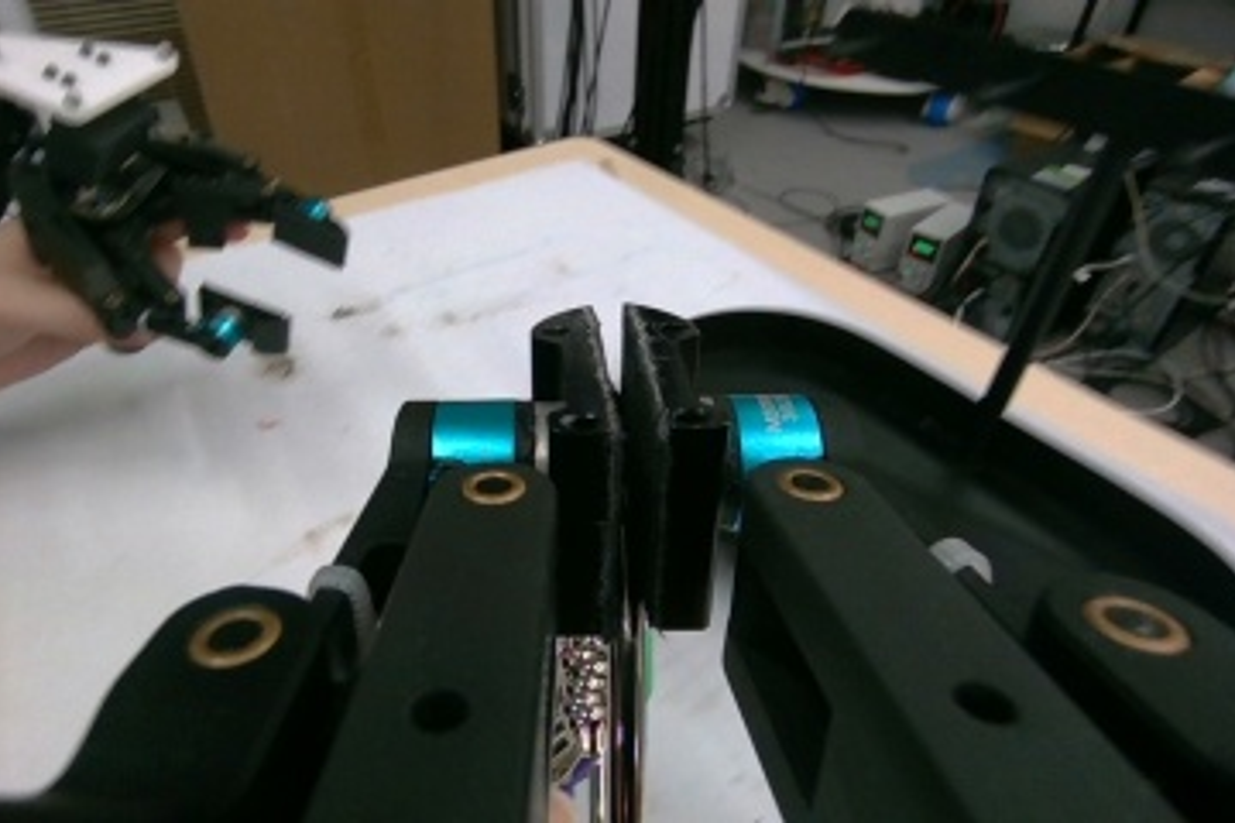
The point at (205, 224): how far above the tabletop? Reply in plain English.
Its height is 0.109 m.

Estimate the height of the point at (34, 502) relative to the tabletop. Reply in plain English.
Its height is 0.000 m.

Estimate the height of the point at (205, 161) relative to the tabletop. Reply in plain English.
Its height is 0.135 m.

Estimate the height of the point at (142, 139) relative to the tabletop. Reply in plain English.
Its height is 0.149 m.

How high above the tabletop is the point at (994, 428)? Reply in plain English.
Its height is 0.030 m.

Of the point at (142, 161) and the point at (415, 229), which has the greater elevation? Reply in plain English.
The point at (142, 161) is higher.

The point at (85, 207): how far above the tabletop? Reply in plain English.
Its height is 0.137 m.

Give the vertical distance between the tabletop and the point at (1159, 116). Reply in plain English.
Its height is 0.183 m.

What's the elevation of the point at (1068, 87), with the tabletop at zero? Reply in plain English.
Its height is 0.185 m.

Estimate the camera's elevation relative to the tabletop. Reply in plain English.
It's 0.270 m up.

